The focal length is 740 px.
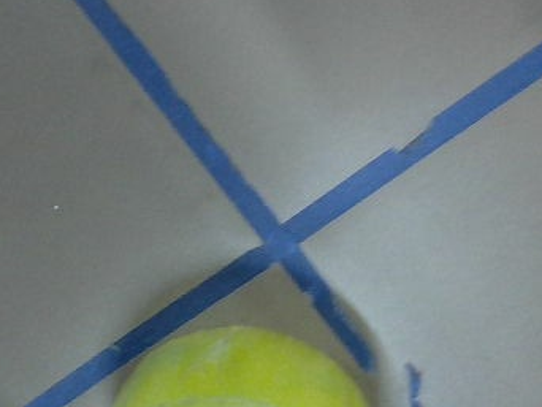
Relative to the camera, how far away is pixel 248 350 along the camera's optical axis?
27.0cm

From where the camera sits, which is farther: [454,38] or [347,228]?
[347,228]

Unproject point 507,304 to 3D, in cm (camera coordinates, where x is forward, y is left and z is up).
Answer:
(27.5, -8.8, -3.8)

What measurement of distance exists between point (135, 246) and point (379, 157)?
0.323ft

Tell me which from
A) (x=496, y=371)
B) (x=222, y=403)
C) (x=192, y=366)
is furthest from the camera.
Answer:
(x=496, y=371)

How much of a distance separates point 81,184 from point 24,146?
2.5cm

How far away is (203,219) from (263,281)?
0.109 ft

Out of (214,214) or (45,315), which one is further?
(45,315)

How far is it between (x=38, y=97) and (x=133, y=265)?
7.2 cm

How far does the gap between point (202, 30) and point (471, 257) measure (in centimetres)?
12.7

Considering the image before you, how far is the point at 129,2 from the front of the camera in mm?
253

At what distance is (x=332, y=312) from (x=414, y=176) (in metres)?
0.062

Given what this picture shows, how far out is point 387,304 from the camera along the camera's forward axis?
0.918ft

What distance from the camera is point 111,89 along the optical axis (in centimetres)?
26.4

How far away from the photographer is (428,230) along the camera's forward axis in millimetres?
269

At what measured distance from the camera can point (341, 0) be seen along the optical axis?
24.6 cm

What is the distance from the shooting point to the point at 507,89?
9.81 inches

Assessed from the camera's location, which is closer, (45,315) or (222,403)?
(222,403)

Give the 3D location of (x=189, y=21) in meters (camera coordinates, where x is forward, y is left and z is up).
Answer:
(0.253, 0.028, 0.063)

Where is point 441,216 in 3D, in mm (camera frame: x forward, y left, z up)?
(266, -62, -5)

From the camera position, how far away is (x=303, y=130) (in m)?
0.261

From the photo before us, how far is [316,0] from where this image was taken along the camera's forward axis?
246 millimetres

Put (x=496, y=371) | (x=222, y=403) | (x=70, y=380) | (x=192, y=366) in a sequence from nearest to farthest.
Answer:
(x=222, y=403), (x=192, y=366), (x=496, y=371), (x=70, y=380)
